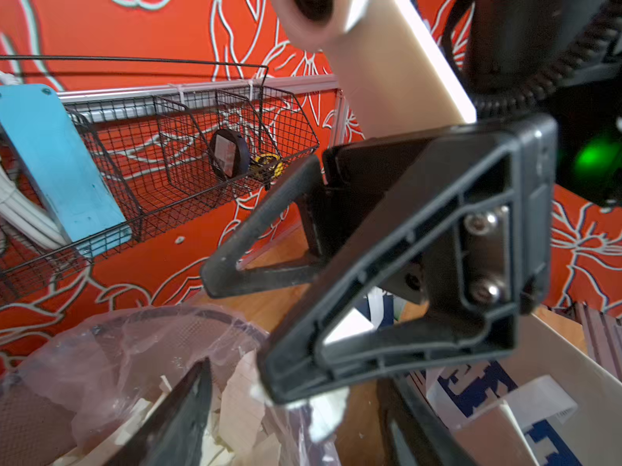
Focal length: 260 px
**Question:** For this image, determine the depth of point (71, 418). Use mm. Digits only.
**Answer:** 197

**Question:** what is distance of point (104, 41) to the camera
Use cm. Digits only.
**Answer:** 29.8

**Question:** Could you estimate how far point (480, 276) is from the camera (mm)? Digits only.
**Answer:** 84

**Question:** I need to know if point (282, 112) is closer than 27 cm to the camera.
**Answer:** No

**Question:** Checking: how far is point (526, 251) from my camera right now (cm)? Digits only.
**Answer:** 8.3

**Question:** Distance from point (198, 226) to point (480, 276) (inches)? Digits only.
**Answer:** 21.5

